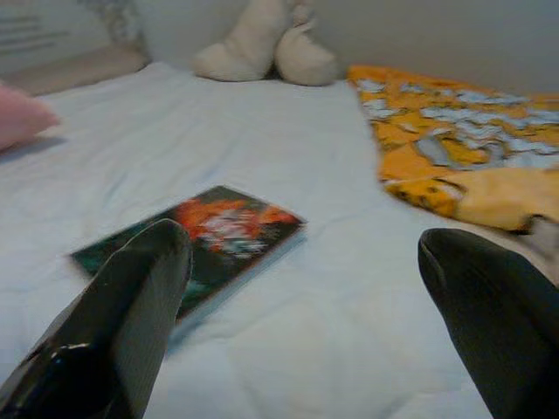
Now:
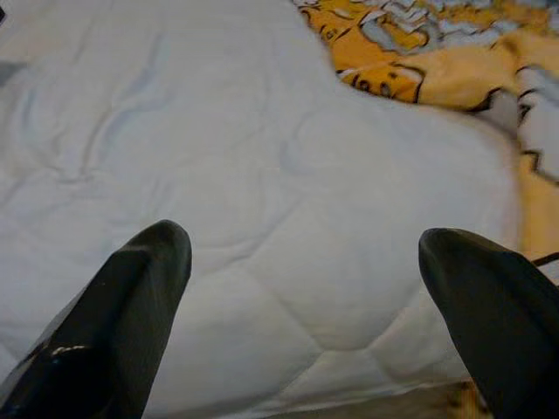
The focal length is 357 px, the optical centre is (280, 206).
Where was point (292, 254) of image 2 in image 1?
[270, 344]
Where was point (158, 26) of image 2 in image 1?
[241, 131]
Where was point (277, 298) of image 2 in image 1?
[244, 383]
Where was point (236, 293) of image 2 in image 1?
[208, 369]
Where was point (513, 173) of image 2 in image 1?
hidden
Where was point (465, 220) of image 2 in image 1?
hidden
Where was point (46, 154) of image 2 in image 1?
[113, 223]
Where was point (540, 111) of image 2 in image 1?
out of view
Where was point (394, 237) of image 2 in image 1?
[379, 350]
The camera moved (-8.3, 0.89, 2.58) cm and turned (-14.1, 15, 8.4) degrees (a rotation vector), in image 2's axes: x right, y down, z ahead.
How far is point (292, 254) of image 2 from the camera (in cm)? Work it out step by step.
Match in image 1: (270, 344)
Lens distortion: small
Without the rotation = (270, 344) rotated by (14.1, -15, -8.4) degrees = (191, 260)
Shift in x = 191 - 292 = -101 px
Pixels from centre = 191 - 280 = -89 px
Depth = (focal length × move right - pixels from centre × move ahead) / shift = (357 × (-8.3) - (-89) × 2.58) / (-101) = (-2963.1 - (-229.62)) / (-101) = -2733.48 / (-101) = 27.1 cm
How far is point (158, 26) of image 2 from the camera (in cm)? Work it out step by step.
Match in image 1: (241, 131)
Lens distortion: small
Without the rotation = (241, 131) rotated by (14.1, -15, -8.4) degrees = (113, 38)
Shift in x = 113 - 158 = -45 px
Pixels from centre = 113 - 280 = -167 px
Depth = (focal length × move right - pixels from centre × move ahead) / shift = (357 × (-8.3) - (-167) × 2.58) / (-45) = (-2963.1 - (-430.86)) / (-45) = -2532.24 / (-45) = 56.3 cm
